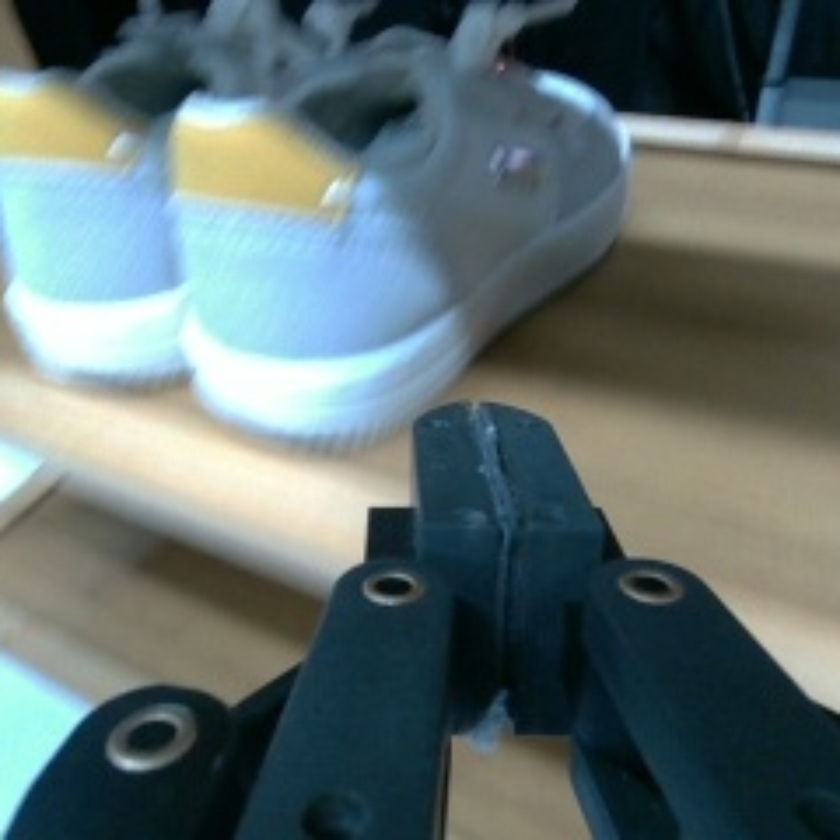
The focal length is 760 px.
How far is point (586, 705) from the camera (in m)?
0.07
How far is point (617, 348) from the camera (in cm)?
18.8
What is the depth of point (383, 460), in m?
0.17
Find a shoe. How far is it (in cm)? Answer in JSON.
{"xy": [400, 197], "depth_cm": 14.5}
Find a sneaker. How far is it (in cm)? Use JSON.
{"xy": [78, 187], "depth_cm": 16.6}
